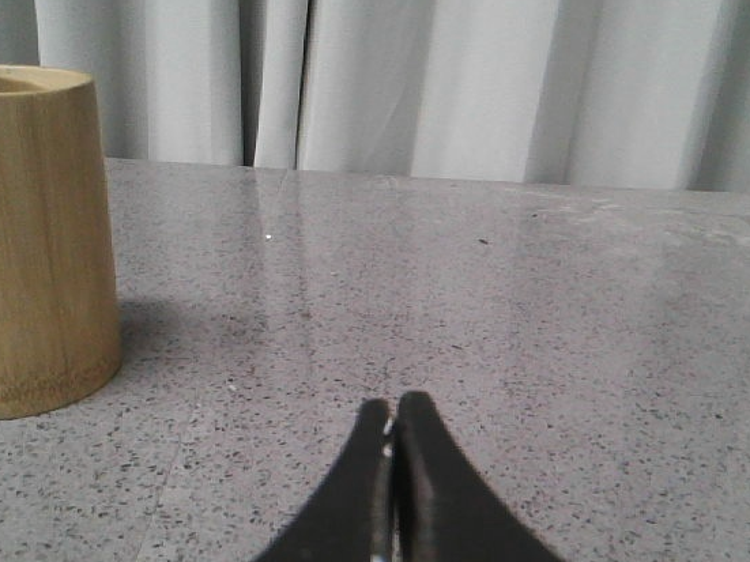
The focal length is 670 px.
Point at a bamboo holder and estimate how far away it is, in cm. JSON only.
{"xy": [29, 240], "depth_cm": 24.4}
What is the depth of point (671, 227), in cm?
57.9
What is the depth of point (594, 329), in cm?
38.5
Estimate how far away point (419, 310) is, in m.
0.391
